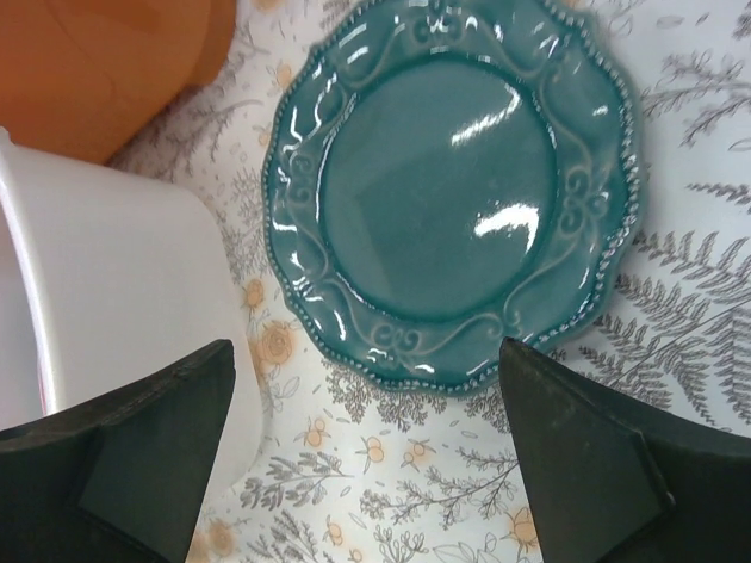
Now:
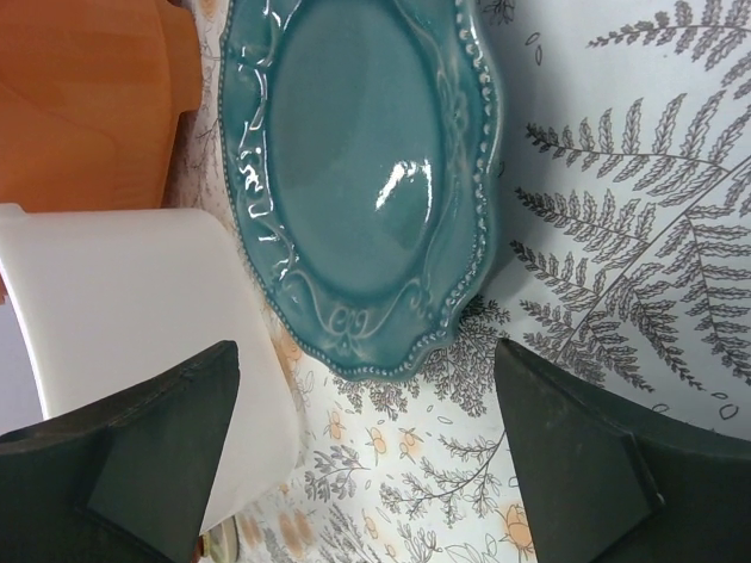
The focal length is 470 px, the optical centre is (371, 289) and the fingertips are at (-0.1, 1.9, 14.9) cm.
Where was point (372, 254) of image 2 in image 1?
[437, 284]
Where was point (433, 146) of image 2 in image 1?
[541, 214]
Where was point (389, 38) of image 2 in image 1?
[519, 121]
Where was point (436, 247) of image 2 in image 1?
[528, 293]
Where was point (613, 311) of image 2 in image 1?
[659, 365]
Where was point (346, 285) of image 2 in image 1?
[393, 304]
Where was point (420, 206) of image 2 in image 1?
[511, 256]
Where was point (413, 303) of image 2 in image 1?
[491, 333]
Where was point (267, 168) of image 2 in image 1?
[321, 178]
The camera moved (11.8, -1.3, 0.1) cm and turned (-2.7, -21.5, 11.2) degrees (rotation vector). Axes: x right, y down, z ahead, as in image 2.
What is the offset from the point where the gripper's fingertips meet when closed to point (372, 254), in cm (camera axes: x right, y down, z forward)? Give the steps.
In image 1: (437, 284)
Lens distortion: small
With the camera's turn undone = (437, 284) rotated by (2.7, 21.5, -11.2) degrees = (631, 226)
Shift in x = 631 − 372 = 259 px
Pixels from centre = 631 − 371 = 260 px
Depth = (focal length × move right − pixels from centre × move ahead) ÷ shift = (470 × 11.8 − 260 × 0.1) ÷ 259 = (5546 − 26) ÷ 259 = 5520 ÷ 259 = 21.3 cm
Right of the camera = (x − centre x) × depth ÷ focal length = (372 − 371) × 21.3 ÷ 470 = 0.0 cm
Down from the camera = (y − centre y) × depth ÷ focal length = (254 − 289) × 21.3 ÷ 470 = -1.6 cm
From the fingertips = (right, down, depth) − fingertips = (0.0, -1.6, 21.3) − (-0.1, 1.9, 14.9) = (0.1, -3.5, 6.4) cm
Would closing now pinch that exact spot? no
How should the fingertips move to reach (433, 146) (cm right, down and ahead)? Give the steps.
In image 1: (541, 214)
Lens distortion: small
With the camera's turn undone = (541, 214) rotated by (2.7, 21.5, -11.2) degrees = (760, 109)
Shift in x = 760 − 433 = 327 px
Pixels from centre = 760 − 371 = 389 px
Depth = (focal length × move right − pixels from centre × move ahead) ÷ shift = (470 × 11.8 − 389 × 0.1) ÷ 327 = (5546 − 38.9) ÷ 327 = 5507.1 ÷ 327 = 16.8 cm
Right of the camera = (x − centre x) × depth ÷ focal length = (433 − 371) × 16.8 ÷ 470 = 2.2 cm
Down from the camera = (y − centre y) × depth ÷ focal length = (146 − 289) × 16.8 ÷ 470 = -5.1 cm
From the fingertips = (right, down, depth) − fingertips = (2.2, -5.1, 16.8) − (-0.1, 1.9, 14.9) = (2.3, -7.0, 1.9) cm
Would closing now pinch that exact spot? no
